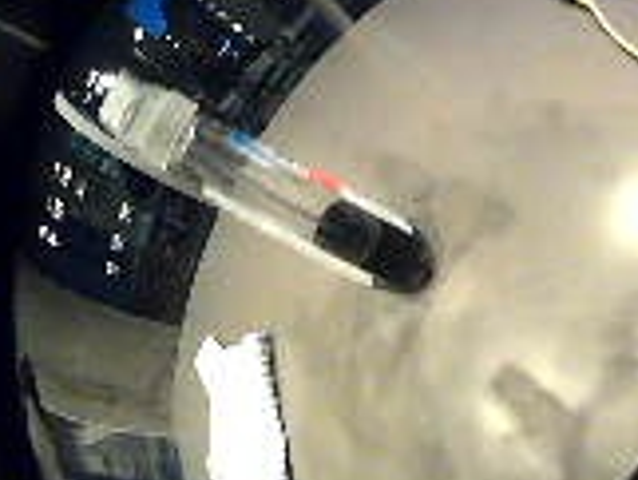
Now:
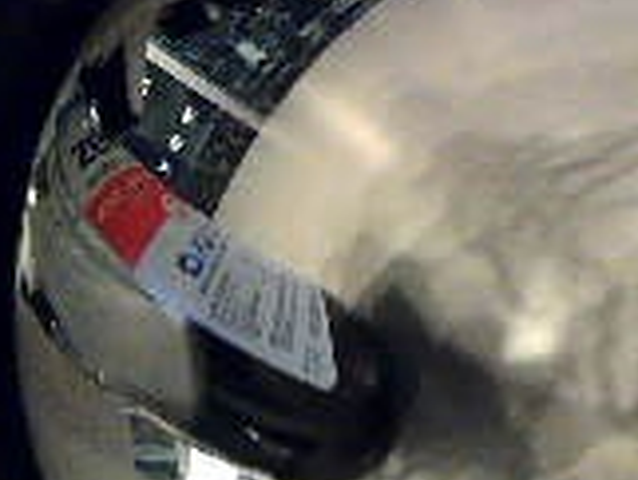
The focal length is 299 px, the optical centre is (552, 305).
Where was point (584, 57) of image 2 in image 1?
[433, 98]
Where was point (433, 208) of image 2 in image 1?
[377, 178]
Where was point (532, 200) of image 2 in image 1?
[414, 160]
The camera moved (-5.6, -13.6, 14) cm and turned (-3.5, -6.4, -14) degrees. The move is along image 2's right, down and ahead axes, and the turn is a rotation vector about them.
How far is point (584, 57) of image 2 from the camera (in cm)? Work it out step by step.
Same point in image 1: (433, 98)
Lens distortion: too large to triangulate
Estimated depth: about 12.4 cm
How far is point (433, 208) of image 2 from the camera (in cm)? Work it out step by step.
Same point in image 1: (377, 178)
Lens distortion: too large to triangulate
Estimated depth: about 12.7 cm
